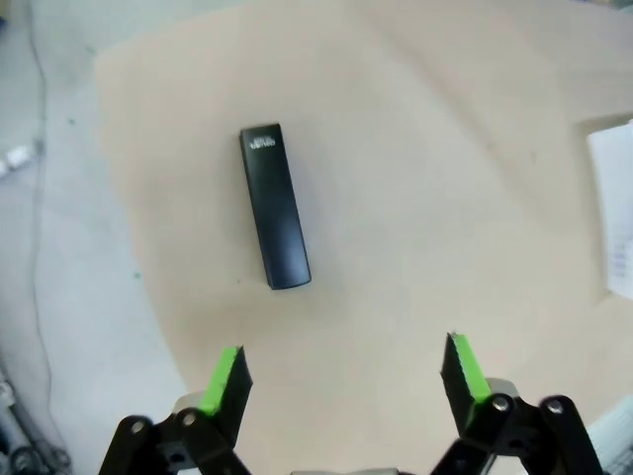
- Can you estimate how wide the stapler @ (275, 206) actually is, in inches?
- 1.1in
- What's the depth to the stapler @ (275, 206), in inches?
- 9.0in
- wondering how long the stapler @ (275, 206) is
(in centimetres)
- 11.0cm
